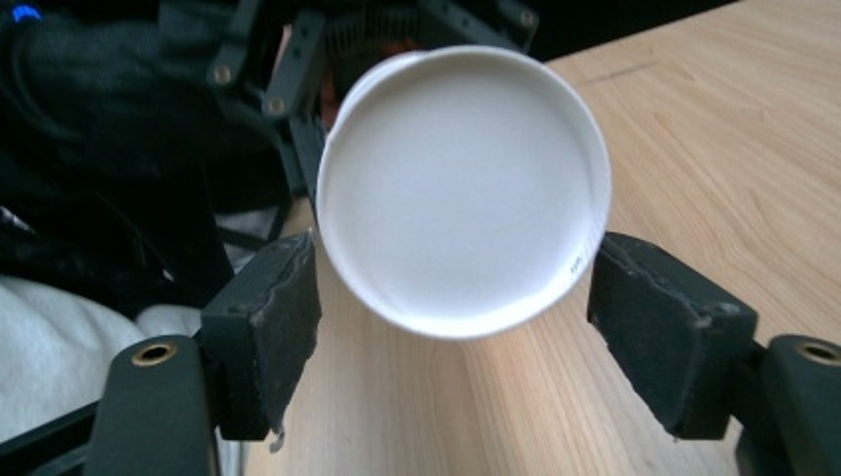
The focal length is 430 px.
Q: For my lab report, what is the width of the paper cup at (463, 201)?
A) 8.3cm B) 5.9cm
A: B
